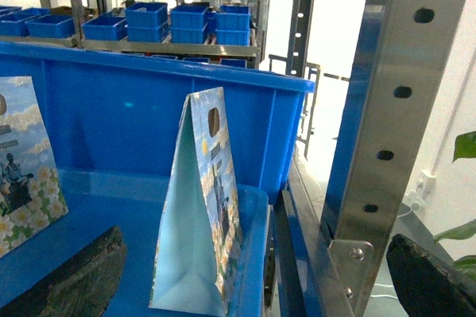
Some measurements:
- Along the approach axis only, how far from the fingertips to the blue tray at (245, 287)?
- Approx. 7.0cm.
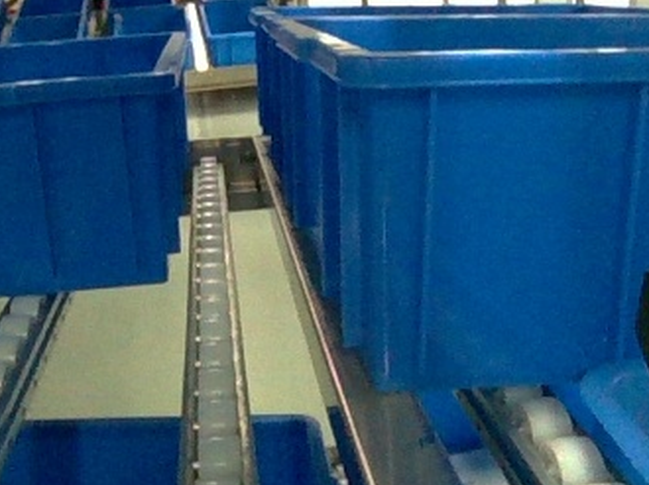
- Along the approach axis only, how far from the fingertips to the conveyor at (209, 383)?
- Approx. 26.3cm.
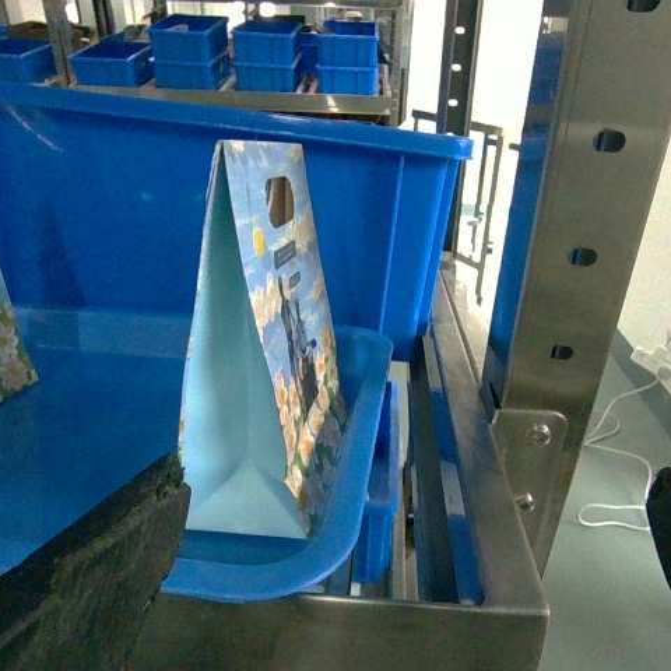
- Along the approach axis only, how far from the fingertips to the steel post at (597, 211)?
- Approx. 16.3cm.
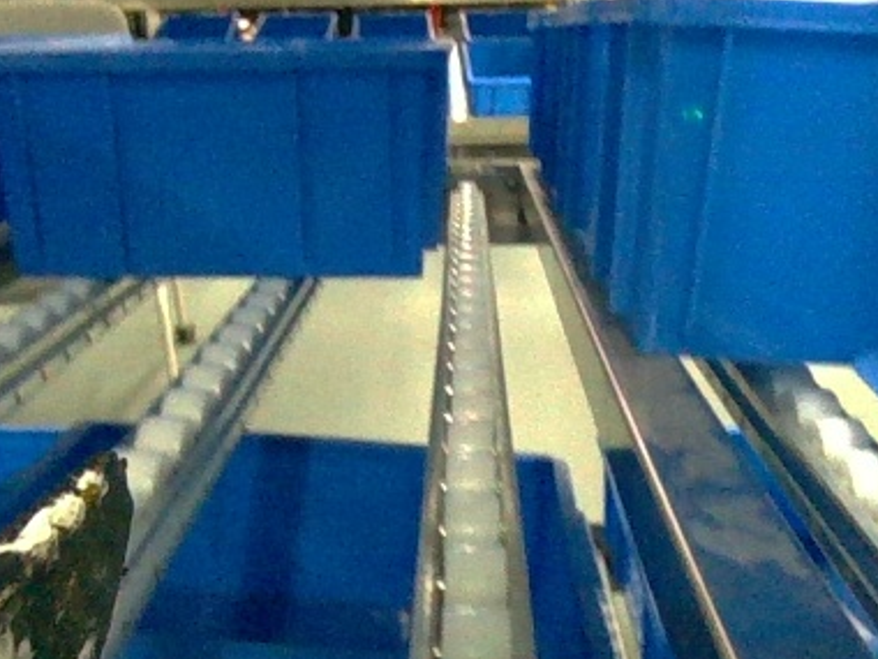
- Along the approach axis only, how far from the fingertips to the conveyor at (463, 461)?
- Approx. 23.7cm.
